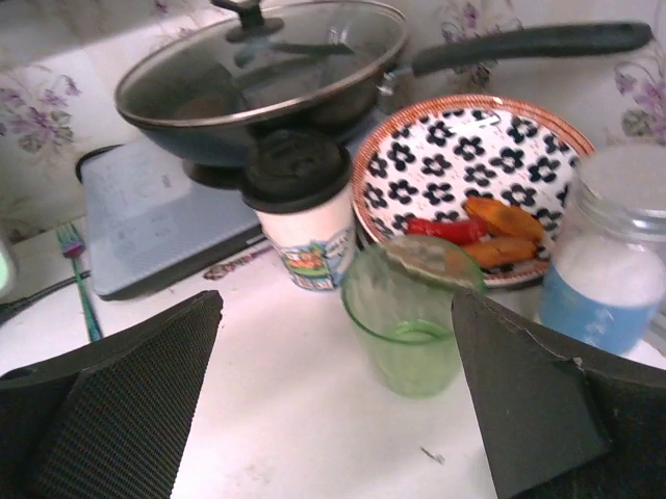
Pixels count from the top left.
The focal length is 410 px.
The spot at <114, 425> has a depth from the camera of 8.2 cm.
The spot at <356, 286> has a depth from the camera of 26.4 cm.
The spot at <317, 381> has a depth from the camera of 30.6 cm.
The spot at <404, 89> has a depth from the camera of 58.1 cm.
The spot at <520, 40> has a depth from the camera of 32.5 cm.
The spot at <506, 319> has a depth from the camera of 10.8 cm.
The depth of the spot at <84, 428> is 7.3 cm.
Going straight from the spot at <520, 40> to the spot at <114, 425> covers 37.3 cm.
